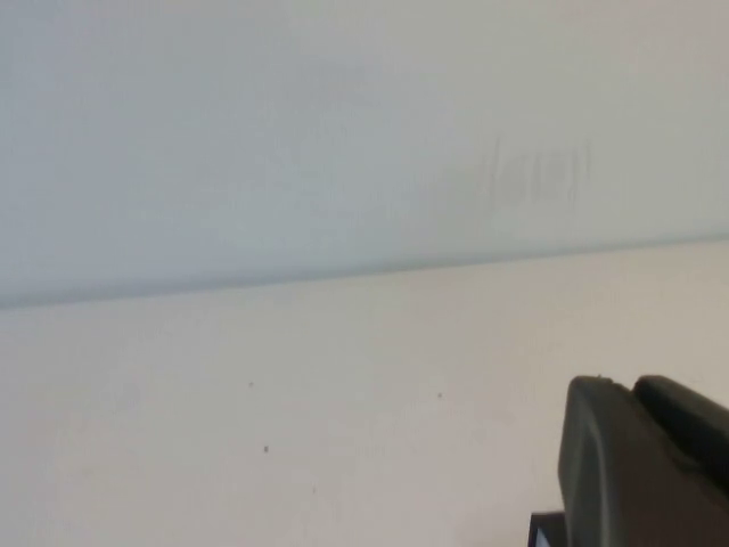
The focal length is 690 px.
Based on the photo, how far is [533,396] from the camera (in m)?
0.583

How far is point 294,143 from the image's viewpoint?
0.739 meters

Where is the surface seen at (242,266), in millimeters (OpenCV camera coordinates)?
(-139, -20, 807)

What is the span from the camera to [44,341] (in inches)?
29.09

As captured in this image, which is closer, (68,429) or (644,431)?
(644,431)

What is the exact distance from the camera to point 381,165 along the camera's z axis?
76.1 centimetres

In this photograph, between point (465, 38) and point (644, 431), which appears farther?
point (465, 38)

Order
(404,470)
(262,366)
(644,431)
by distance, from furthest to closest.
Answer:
(262,366)
(404,470)
(644,431)

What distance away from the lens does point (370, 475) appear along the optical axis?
0.503m

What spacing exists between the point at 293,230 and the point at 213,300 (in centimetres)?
12.7

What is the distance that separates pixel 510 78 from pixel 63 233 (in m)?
0.513

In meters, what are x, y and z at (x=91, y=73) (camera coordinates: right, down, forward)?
(-0.266, -0.207, 0.687)

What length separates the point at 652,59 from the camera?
2.402ft

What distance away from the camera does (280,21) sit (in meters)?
0.675

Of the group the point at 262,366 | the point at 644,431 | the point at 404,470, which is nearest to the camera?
the point at 644,431

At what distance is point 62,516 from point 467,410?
1.028 feet

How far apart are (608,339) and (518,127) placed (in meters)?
0.251

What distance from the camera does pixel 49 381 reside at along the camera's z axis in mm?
658

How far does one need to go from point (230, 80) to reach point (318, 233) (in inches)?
7.63

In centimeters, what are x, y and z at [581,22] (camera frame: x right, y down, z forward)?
(22.4, -26.4, 70.3)

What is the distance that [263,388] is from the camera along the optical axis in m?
0.624

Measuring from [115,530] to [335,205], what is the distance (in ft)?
1.397

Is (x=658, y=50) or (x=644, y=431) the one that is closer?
(x=644, y=431)
